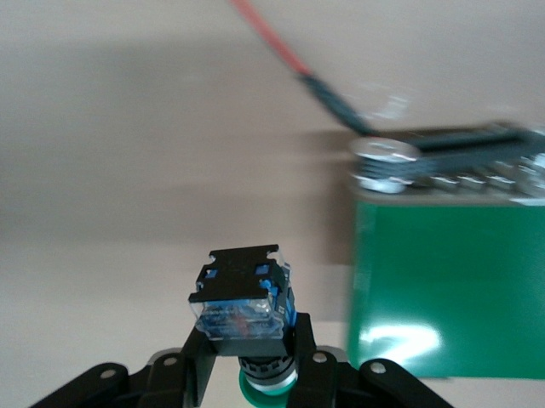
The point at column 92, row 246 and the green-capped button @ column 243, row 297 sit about 22.3 centimetres from each other.
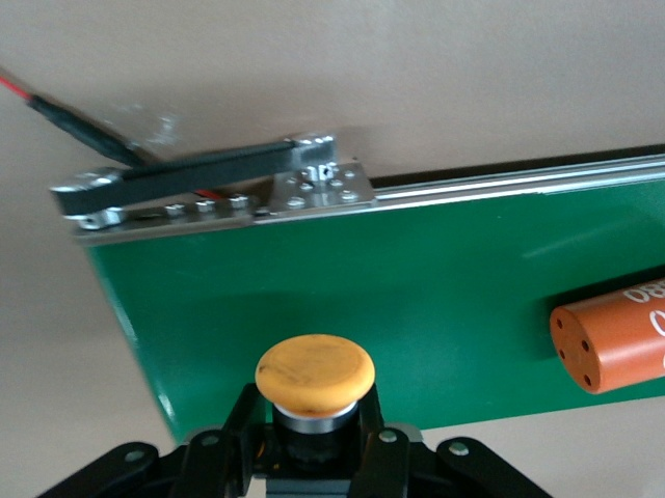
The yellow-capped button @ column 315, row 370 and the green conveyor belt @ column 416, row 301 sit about 8.4 centimetres from each other.
